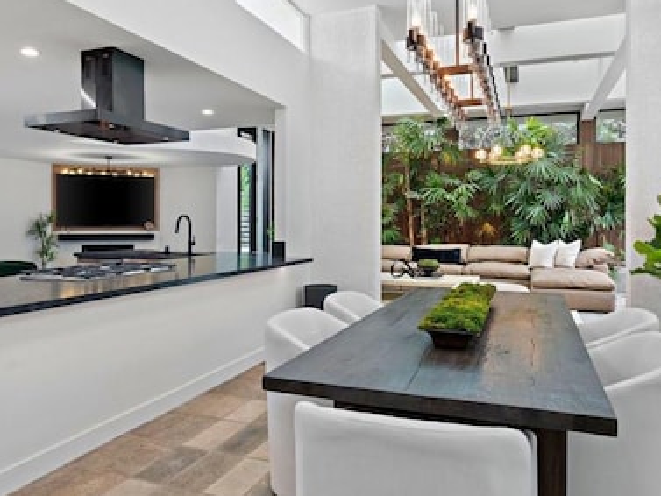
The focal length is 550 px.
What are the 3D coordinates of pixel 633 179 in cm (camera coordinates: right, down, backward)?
(250, -57, -453)

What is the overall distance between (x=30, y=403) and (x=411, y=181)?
27.1 feet

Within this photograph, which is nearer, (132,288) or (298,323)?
(298,323)

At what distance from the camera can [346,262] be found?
5310 mm

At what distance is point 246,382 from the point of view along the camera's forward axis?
409cm

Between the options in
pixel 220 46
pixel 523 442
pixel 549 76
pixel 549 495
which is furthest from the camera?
pixel 549 76

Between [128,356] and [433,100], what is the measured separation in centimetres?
653

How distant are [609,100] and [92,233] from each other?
9138mm

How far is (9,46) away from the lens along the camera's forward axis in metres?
3.24

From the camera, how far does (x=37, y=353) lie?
2586mm

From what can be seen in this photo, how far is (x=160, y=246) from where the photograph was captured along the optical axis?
32.7 feet

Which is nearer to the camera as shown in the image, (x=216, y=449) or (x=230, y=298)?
(x=216, y=449)

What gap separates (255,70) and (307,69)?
112 cm

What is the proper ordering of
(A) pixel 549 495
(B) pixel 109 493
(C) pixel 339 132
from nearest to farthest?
(A) pixel 549 495 < (B) pixel 109 493 < (C) pixel 339 132

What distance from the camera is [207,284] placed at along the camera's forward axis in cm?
390

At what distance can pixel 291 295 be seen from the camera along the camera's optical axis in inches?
205

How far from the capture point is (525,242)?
30.6 ft

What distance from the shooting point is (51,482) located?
2.52 meters

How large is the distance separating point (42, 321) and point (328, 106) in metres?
3.54

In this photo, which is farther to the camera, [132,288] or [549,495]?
[132,288]

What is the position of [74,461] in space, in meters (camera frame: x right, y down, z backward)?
(-1.29, 1.07, -2.74)

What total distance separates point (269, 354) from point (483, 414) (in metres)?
1.08

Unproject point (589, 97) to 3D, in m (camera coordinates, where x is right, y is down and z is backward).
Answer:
(4.16, -2.42, -8.80)
